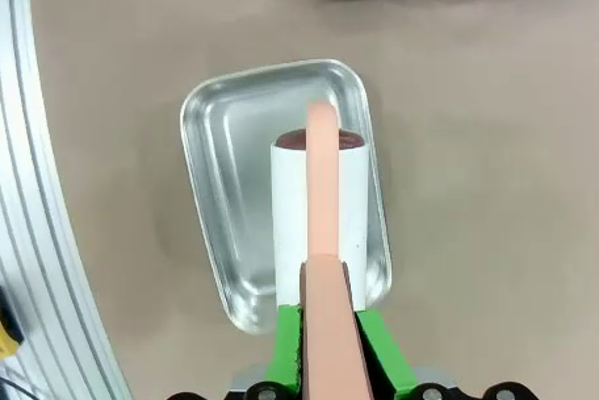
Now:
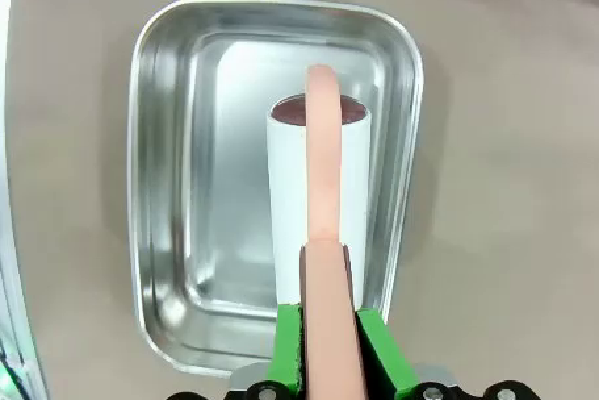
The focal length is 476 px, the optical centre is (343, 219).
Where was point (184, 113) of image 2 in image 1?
[212, 160]
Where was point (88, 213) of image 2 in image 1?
[151, 255]
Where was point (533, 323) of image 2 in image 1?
[488, 234]
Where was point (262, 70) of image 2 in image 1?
[254, 117]
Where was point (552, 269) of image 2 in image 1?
[487, 192]
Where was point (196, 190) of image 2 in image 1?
[231, 211]
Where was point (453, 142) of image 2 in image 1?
[393, 128]
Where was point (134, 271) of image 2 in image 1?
[214, 272]
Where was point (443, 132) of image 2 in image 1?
[384, 123]
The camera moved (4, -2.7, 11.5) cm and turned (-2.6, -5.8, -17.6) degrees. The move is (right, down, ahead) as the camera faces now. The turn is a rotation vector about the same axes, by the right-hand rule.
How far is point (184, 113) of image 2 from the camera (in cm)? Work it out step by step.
In image 1: (212, 160)
Lens distortion: too large to triangulate
Estimated depth ≈ 24.4 cm
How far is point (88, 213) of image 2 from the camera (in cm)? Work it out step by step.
In image 1: (151, 255)
Lens distortion: too large to triangulate
Estimated depth ≈ 26.8 cm
